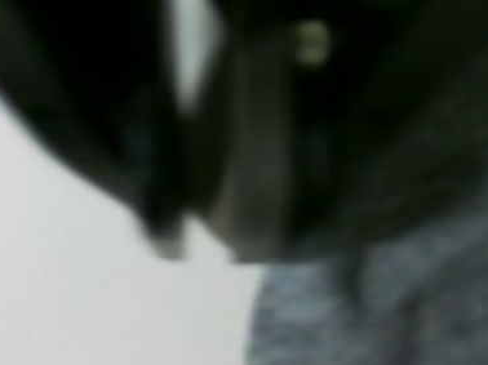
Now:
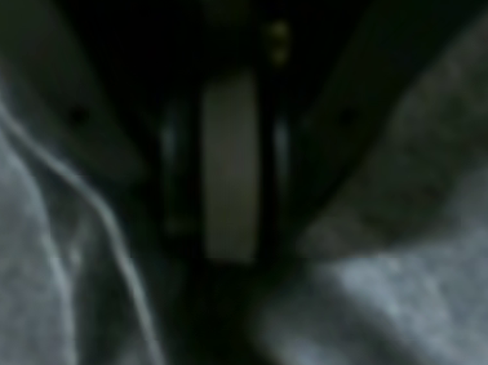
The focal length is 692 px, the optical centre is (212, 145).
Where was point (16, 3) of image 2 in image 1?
on the gripper
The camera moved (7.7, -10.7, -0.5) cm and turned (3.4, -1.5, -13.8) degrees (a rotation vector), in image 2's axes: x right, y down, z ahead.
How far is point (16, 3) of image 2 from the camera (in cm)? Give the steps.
In image 1: it moves with the camera, so can't triangulate
Depth by eye ~ 6.5 cm
